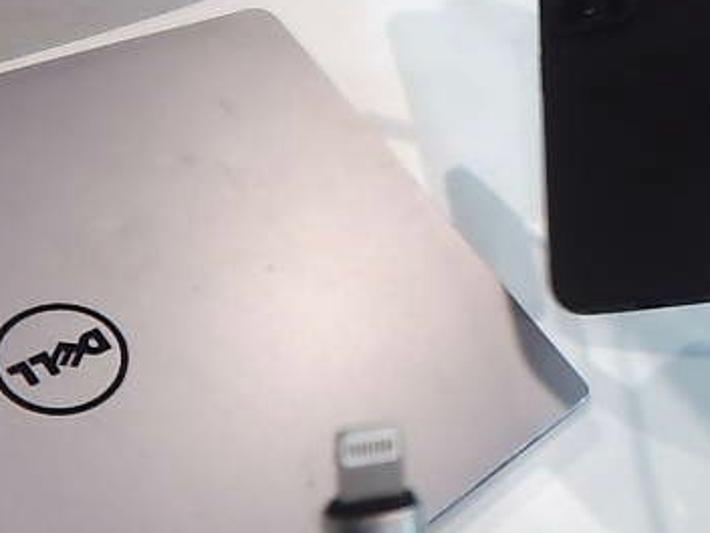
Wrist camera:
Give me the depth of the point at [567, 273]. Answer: about 0.332 m
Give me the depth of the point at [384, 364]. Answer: about 0.340 m
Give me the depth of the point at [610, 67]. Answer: about 0.362 m
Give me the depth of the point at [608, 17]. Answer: about 0.370 m
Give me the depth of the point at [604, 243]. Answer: about 0.333 m
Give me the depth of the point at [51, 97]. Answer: about 0.365 m
